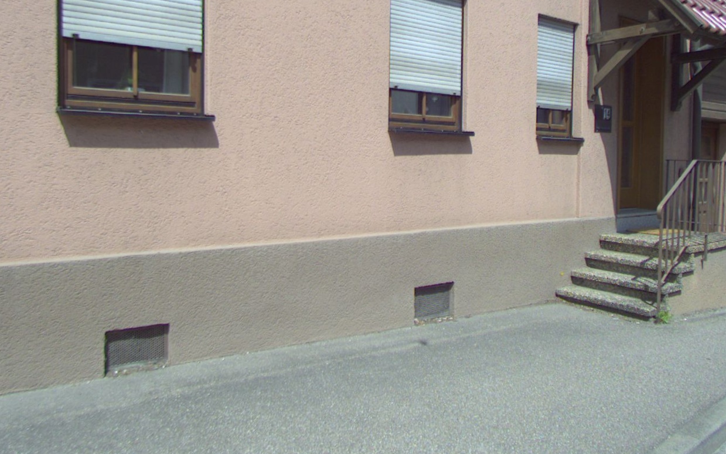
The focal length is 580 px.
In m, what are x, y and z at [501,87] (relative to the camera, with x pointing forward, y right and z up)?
(5.55, 1.32, 1.29)

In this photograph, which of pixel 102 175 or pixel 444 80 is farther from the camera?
pixel 444 80

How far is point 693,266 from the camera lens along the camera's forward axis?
5.95 m

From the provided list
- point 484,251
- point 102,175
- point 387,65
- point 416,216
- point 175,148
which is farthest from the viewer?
point 484,251

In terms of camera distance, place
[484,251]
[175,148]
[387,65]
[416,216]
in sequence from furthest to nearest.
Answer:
[484,251], [416,216], [387,65], [175,148]

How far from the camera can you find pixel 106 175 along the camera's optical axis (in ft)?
11.6

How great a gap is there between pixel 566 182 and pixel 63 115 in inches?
194

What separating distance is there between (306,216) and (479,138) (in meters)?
1.98

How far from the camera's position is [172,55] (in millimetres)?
4013

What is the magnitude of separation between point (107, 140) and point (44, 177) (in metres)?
0.42

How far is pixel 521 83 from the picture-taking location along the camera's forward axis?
574cm

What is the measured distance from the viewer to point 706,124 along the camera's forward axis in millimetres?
9112

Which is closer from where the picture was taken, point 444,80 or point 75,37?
point 75,37

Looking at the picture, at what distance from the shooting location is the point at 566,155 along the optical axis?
6.28 metres

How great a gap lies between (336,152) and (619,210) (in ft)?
13.0

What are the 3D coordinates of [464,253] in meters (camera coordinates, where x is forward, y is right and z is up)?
(5.39, 0.92, -0.22)

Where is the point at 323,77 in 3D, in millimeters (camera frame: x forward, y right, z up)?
(4377, -307, 1100)

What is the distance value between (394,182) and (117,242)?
225cm

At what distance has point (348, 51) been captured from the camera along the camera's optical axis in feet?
14.7

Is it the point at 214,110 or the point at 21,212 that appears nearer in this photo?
the point at 21,212

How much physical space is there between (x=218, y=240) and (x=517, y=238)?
310 cm

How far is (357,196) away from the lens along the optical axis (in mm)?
4683

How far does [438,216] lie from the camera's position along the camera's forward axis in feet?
17.1
